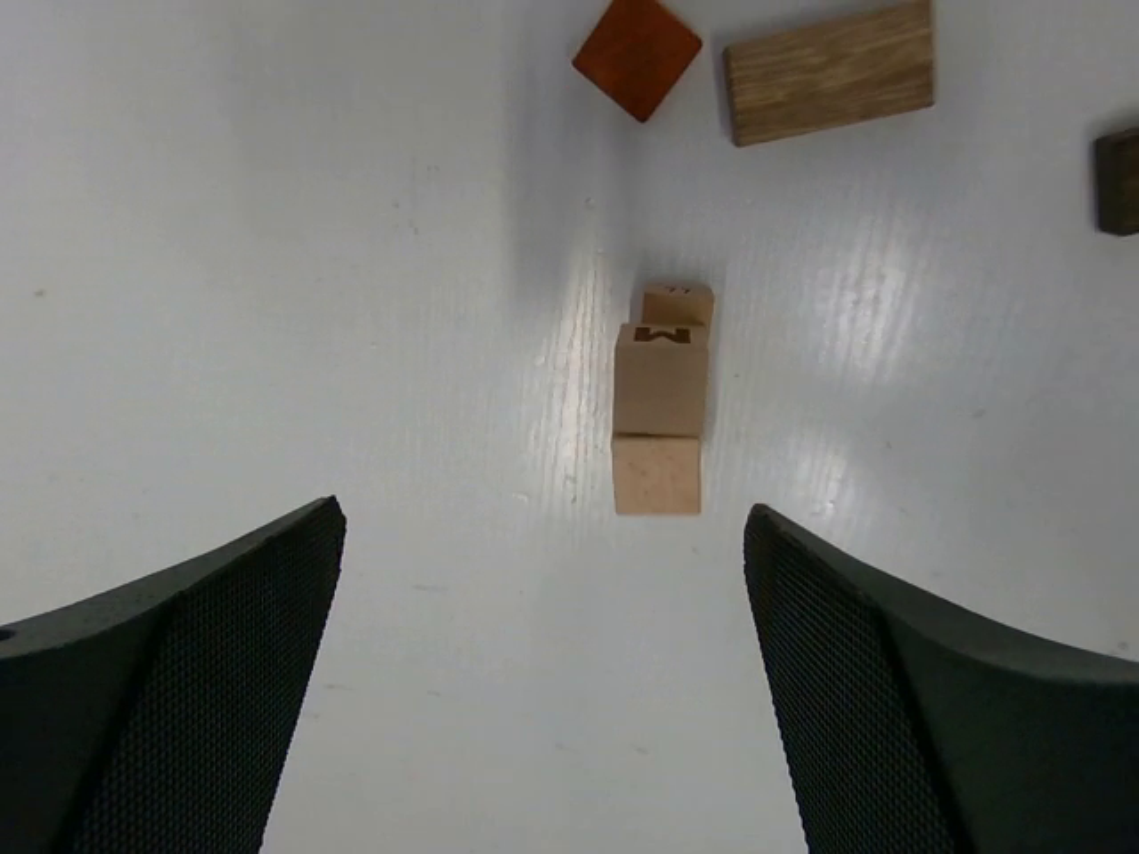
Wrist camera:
**What gripper opening do I need for the long tan block at (654, 467) in centimeters? Format: JSON**
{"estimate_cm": 2.9}

**How far is the smaller pale block at (673, 303) to the dark brown cube at (638, 52) in centimeters? Format: JSON**
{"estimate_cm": 8.1}

